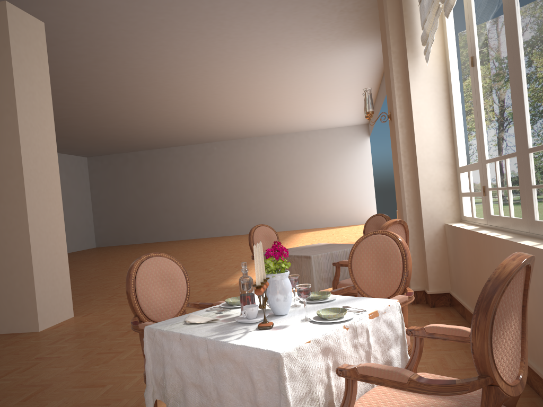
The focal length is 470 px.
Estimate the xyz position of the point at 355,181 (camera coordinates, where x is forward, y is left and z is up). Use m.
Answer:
(18.97, -3.37, 1.12)

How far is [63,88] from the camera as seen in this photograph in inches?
390

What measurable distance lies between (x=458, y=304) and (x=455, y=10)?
255cm

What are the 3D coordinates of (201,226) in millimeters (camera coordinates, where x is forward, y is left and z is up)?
(20015, 2991, -716)

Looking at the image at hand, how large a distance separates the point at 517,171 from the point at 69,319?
5.02m

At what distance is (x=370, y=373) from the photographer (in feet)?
4.62

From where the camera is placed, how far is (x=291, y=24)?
757cm

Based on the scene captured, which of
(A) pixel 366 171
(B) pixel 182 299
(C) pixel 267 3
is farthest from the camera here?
(A) pixel 366 171

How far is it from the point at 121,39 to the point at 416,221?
5.55m

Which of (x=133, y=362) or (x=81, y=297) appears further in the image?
(x=81, y=297)

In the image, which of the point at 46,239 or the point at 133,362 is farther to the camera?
the point at 46,239

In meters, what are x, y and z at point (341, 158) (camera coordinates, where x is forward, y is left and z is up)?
(19.02, -2.84, 2.04)

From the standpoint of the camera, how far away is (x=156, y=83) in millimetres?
10247

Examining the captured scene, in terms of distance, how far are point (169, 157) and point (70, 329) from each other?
1563cm

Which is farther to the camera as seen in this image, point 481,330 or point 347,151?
point 347,151

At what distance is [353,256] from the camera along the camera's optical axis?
9.01 feet

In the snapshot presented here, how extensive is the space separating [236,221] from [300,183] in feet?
10.2

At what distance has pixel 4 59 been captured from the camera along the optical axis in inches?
201

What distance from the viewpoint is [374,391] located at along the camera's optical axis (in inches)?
66.6

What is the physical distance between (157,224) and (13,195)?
15.4 m

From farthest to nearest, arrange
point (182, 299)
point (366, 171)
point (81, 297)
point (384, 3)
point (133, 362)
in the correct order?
point (366, 171)
point (81, 297)
point (384, 3)
point (133, 362)
point (182, 299)

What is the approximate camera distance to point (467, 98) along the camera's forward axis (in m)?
3.88

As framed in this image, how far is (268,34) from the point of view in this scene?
26.0 feet
